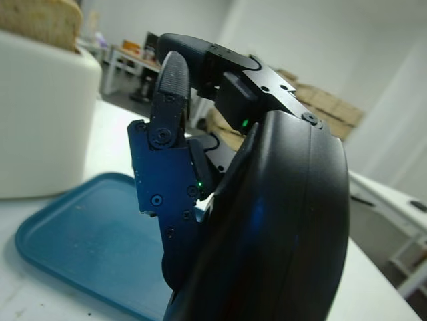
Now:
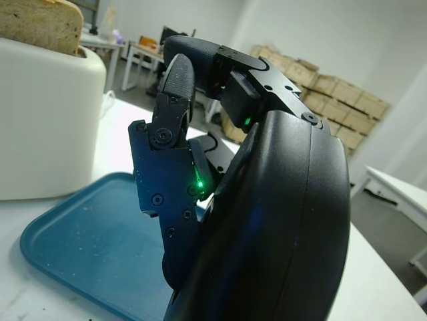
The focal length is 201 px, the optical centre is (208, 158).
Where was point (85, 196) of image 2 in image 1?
[77, 195]
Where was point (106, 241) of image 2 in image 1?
[101, 238]
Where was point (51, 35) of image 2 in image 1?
[49, 31]
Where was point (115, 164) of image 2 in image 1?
[105, 164]
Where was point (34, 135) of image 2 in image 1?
[29, 130]
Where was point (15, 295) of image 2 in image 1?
[10, 292]
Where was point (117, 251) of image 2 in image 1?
[113, 248]
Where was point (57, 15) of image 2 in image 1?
[57, 11]
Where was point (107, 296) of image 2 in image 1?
[106, 291]
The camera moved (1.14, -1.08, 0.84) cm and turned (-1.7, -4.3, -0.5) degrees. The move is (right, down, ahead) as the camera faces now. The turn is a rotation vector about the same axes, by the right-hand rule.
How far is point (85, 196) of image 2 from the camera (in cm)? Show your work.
Same point in image 1: (77, 195)
Lens distortion: small
Corrected for the turn = (77, 195) rotated by (1.7, 4.3, 0.5) degrees = (98, 186)
Disparity in x = 98 − 85 = 13 px
Pixels from centre = 98 − 208 = -110 px
Depth = (focal length × move right − pixels from centre × move ahead) / disparity = (201 × 1.14 − (-110) × 0.84) / 13 = (229.14 − (-92.4)) / 13 = 321.54 / 13 = 24.7 cm
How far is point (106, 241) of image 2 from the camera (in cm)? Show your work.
Same point in image 1: (101, 238)
Lens distortion: small
Corrected for the turn = (101, 238) rotated by (1.7, 4.3, 0.5) degrees = (120, 228)
Disparity in x = 120 − 106 = 14 px
Pixels from centre = 120 − 208 = -88 px
Depth = (focal length × move right − pixels from centre × move ahead) / disparity = (201 × 1.14 − (-88) × 0.84) / 14 = (229.14 − (-73.92)) / 14 = 303.06 / 14 = 21.6 cm
